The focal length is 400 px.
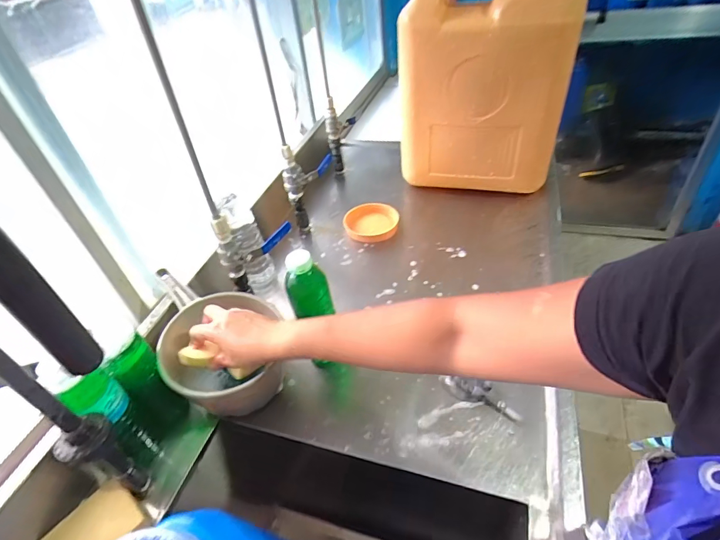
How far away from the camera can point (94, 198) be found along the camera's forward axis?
2.017 feet

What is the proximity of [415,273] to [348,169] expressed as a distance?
443mm

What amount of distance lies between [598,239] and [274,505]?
193.1cm

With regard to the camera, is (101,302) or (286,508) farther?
(286,508)

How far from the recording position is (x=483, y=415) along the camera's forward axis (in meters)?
0.560

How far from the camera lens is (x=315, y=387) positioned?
0.614 metres

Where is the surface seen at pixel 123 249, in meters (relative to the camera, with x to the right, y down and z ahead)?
(-0.390, -0.034, 0.665)

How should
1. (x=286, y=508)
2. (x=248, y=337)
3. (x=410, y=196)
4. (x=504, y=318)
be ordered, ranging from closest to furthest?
1. (x=504, y=318)
2. (x=248, y=337)
3. (x=286, y=508)
4. (x=410, y=196)

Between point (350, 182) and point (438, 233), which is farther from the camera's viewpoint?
point (350, 182)

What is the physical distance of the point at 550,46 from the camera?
740 mm

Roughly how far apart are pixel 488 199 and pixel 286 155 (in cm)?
46.6

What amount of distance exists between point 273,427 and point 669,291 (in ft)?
1.629

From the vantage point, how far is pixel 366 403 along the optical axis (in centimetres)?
58.7

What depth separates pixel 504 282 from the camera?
73.8 centimetres

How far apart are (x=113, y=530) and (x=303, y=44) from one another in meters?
1.019

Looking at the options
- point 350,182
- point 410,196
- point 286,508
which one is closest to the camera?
point 286,508

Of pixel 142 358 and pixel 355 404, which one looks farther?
pixel 355 404

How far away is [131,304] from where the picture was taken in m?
0.662

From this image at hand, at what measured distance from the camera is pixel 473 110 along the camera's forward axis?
791mm

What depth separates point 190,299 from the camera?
61.6 cm

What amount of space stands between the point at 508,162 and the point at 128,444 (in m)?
0.831

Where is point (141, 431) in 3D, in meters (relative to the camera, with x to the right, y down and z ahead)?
(-0.291, 0.215, 0.538)

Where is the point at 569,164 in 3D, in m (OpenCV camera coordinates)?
(1.313, -0.659, 2.531)
